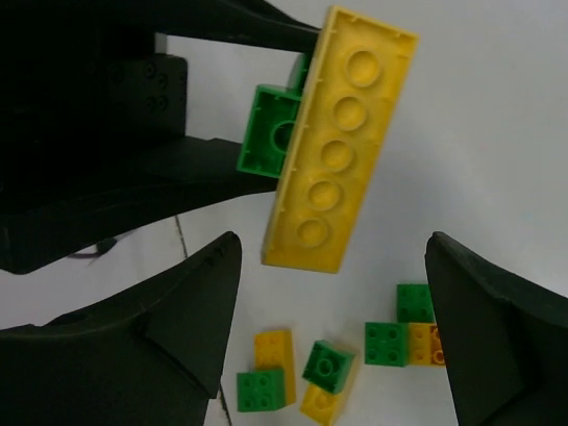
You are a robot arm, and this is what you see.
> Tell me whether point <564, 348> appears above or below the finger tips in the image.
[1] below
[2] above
1
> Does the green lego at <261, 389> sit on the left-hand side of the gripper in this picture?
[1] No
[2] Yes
2
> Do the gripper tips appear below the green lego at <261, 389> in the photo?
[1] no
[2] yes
1
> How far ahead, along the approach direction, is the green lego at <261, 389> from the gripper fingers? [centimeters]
1.7 cm.
